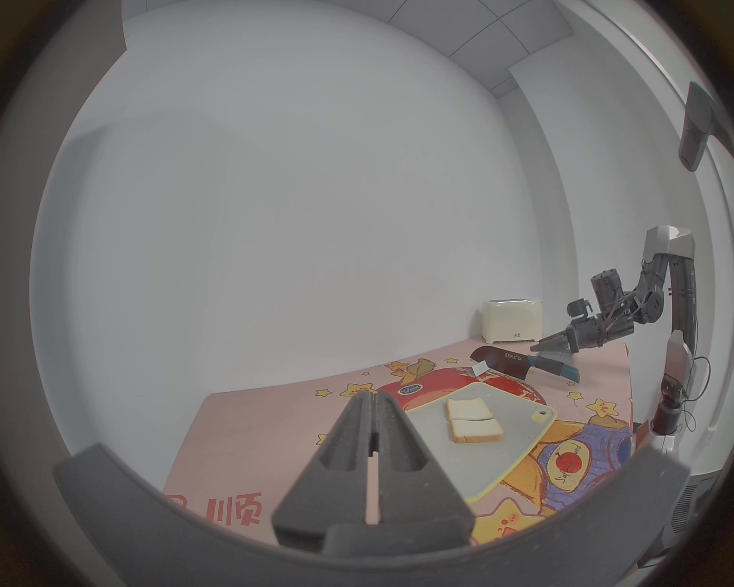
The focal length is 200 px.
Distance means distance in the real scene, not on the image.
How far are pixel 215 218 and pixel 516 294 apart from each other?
4.629 feet

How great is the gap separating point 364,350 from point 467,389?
0.952 ft

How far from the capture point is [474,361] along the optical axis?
1.723 feet

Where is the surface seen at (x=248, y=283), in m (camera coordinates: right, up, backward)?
(-0.276, 0.021, -0.425)

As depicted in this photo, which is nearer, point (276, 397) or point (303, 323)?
point (276, 397)

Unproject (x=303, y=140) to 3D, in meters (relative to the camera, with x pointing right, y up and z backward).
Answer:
(-0.182, 0.439, -0.479)

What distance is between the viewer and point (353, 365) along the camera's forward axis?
1.768 ft

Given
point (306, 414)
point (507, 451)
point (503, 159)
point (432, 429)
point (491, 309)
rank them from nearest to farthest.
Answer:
point (507, 451)
point (432, 429)
point (306, 414)
point (491, 309)
point (503, 159)

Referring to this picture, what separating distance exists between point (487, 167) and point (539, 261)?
0.885 m

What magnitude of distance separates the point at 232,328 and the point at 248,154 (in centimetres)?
44.5

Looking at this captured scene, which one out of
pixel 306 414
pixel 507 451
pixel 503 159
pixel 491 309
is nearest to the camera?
pixel 507 451

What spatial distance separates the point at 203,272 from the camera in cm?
37.6

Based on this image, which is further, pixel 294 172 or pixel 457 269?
pixel 457 269

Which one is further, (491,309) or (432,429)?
(491,309)

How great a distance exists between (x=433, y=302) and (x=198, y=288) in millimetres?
691

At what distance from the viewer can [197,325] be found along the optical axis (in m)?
0.366

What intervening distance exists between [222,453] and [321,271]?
17.06 inches

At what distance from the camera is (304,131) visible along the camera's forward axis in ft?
1.570

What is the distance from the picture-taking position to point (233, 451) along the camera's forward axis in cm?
20.9

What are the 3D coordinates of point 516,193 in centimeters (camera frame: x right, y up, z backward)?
(104.8, 69.0, -110.9)

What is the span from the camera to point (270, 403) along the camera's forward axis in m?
0.359

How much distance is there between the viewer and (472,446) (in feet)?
0.704

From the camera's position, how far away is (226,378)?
388mm
